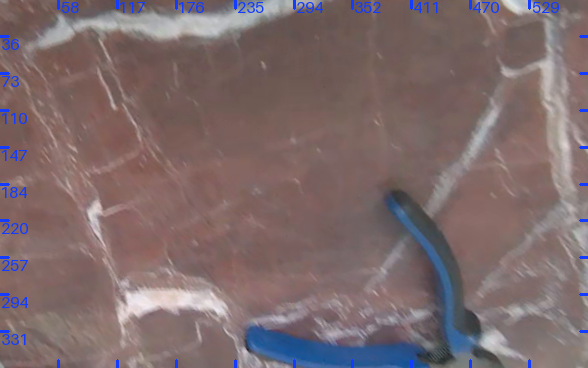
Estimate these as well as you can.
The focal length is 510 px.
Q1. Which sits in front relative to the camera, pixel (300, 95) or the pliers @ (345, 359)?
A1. Pixel (300, 95).

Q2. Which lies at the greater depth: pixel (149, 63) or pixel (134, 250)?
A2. Pixel (134, 250).

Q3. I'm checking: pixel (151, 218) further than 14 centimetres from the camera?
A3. Yes.

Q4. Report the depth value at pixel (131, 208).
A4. 24.9 centimetres.

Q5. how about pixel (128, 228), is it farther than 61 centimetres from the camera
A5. No.

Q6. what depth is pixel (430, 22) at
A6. 22.5 centimetres.

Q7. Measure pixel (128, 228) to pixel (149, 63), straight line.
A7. 8.5 centimetres.

